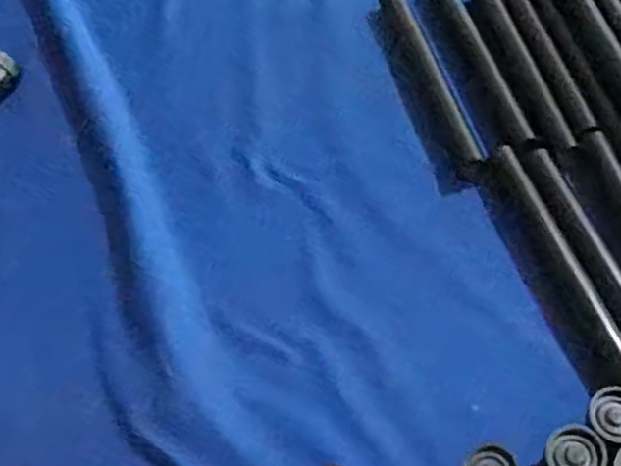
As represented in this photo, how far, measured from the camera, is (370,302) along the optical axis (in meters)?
0.506

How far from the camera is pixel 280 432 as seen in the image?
1.519 ft

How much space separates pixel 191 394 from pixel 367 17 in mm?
379

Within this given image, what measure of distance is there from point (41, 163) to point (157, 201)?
9.4cm

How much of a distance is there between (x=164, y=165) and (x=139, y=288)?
4.19 inches

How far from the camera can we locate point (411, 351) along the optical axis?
1.574 ft

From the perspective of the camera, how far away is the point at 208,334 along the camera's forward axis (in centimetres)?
50.2

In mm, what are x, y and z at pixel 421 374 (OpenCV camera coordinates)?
(73, 93, 469)

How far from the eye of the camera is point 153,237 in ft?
1.779

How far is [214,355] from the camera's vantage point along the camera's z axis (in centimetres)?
49.5

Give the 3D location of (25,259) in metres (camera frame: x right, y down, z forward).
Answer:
(-0.194, 0.020, 0.548)

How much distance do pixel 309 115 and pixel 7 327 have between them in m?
0.274

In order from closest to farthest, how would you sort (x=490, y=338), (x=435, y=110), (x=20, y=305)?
(x=490, y=338)
(x=20, y=305)
(x=435, y=110)

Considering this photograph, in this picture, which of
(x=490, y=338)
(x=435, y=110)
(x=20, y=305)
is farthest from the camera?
(x=435, y=110)

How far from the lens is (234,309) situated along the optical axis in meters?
0.509

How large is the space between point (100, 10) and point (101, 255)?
263mm

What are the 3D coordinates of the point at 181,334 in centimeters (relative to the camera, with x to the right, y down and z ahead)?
(-8.4, 6.8, 50.3)

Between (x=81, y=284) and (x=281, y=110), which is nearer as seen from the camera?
(x=81, y=284)

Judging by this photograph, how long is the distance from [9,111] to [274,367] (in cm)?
30.4

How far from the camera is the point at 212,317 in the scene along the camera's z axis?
0.506m

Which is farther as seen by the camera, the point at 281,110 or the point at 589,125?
the point at 281,110

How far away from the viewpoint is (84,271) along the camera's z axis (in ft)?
1.766
